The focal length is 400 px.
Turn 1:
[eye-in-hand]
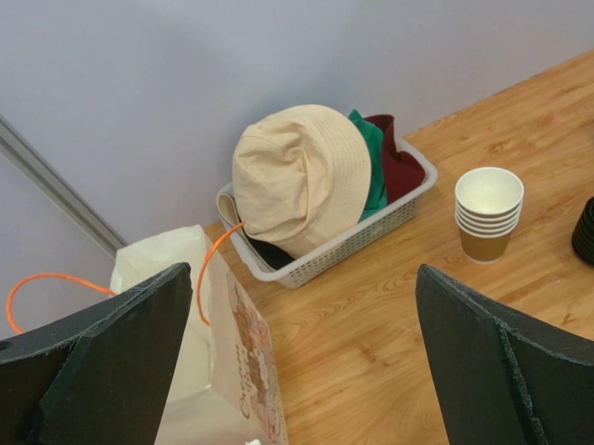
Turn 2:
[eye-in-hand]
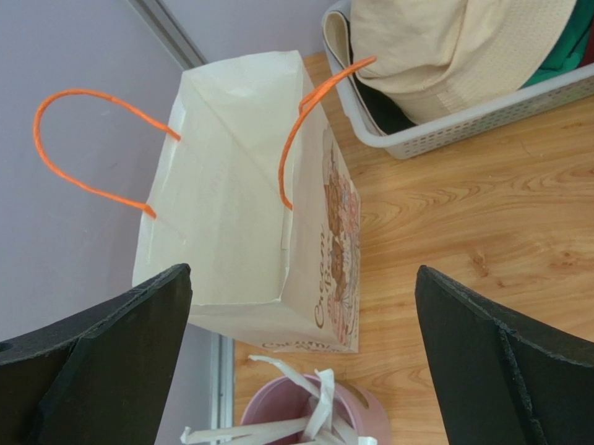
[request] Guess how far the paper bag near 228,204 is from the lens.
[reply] Approx. 42.3 centimeters.
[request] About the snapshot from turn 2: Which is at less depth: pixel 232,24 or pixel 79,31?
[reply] Pixel 79,31.
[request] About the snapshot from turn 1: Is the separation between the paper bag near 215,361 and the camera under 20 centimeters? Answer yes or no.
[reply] No.
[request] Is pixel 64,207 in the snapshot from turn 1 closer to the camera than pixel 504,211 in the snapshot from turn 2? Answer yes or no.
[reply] No.
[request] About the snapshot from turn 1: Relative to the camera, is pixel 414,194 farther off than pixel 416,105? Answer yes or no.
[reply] No.
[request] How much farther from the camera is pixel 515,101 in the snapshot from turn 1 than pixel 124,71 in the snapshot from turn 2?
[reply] 33.1 centimeters.
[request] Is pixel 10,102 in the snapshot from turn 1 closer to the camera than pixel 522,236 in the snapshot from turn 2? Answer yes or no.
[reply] No.
